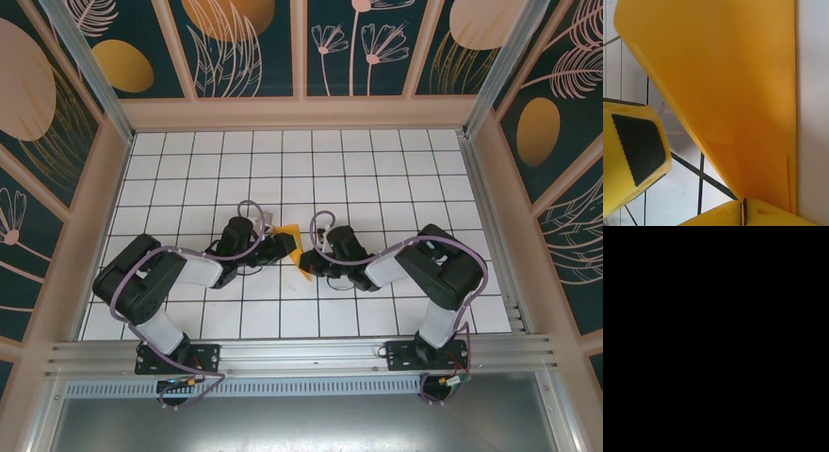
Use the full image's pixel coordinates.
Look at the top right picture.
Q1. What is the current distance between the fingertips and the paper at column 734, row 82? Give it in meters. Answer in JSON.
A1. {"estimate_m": 0.052}

